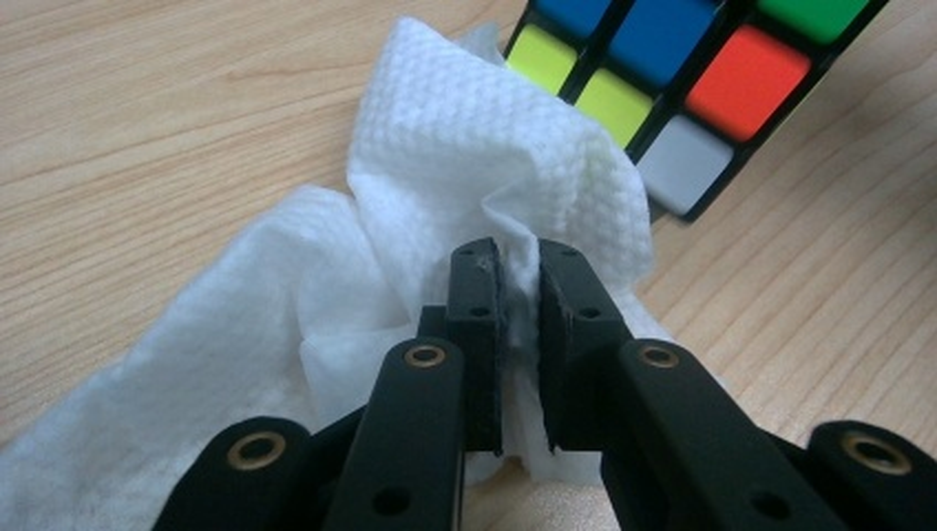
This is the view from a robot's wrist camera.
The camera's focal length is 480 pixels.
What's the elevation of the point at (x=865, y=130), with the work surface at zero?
0.0 cm
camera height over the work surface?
10.4 cm
